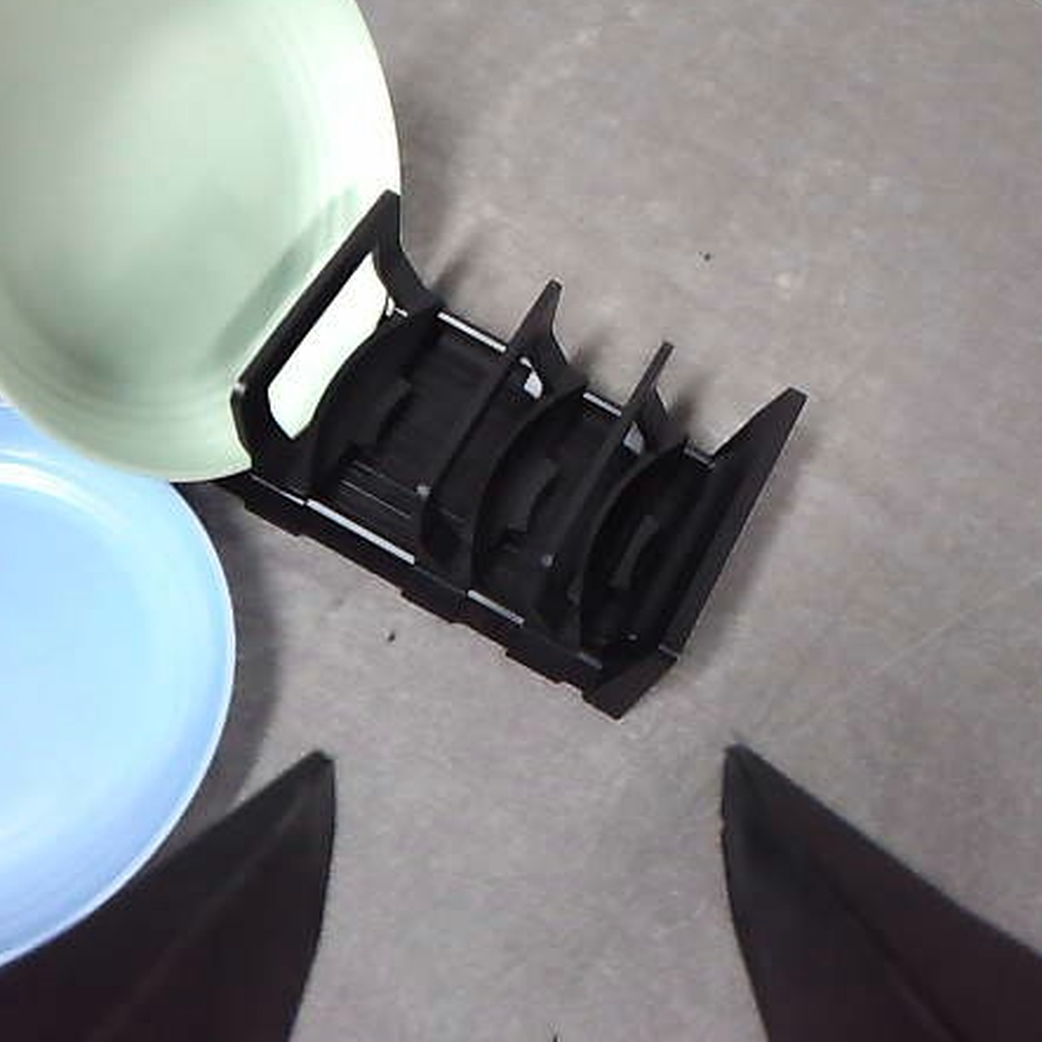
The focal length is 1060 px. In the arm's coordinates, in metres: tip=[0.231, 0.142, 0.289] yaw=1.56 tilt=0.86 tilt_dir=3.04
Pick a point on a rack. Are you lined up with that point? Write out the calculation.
Rack: pixel (530, 485)
Where the gripper would land, going straight down: (436, 988)
Offset right in the picture ≈ 0.027 m
Offset up in the picture ≈ 0.185 m
Picture right, in the arm's axes = (cos(yaw), sin(yaw)) = (cos(1.56), sin(1.56)) = (0.011, 1.000)
Picture up, in the arm's axes = (-sin(yaw), cos(yaw)) = (-1.000, 0.011)
Move = offset right · picture right + offset up · picture up = 0.027 · (0.011, 1.000) + 0.185 · (-1.000, 0.011) = (-0.185, 0.029) m
New position = tip + move = (0.231, 0.142) + (-0.185, 0.029) = (0.046, 0.171) m
Distance to move = √((-0.185)² + 0.029²) = 0.187 m
Lined up (within 0.02 m)? 0.187 ≥ 0.02, so no
